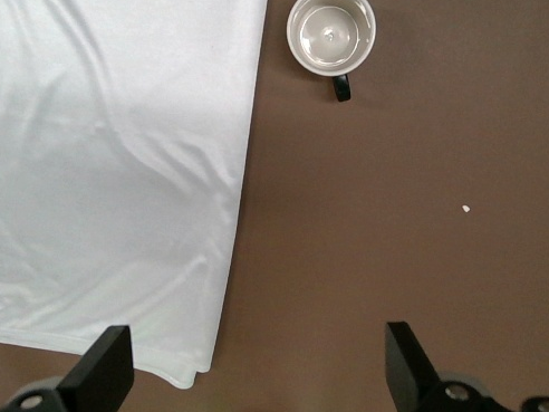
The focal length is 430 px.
Operator: If detections are sorted by top-left-origin y in ascending order, which comes first, the cup or the black handle?
Robot: The cup
Operator: Treating the picture as a map oriented with south at the top, which is further south: the cup or the black handle?
Robot: The cup
Operator: Is the gripper's left side, from the camera's view, the side facing the black handle?
Robot: No
